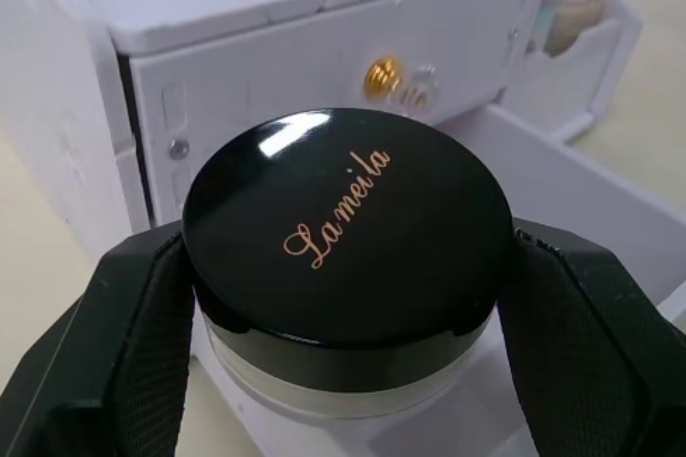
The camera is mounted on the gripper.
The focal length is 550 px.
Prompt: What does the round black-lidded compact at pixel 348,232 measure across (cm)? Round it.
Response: 5

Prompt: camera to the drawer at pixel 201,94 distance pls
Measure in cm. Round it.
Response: 13

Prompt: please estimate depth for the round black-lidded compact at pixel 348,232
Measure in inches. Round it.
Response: 3

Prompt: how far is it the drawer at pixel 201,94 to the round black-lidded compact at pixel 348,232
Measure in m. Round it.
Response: 0.07

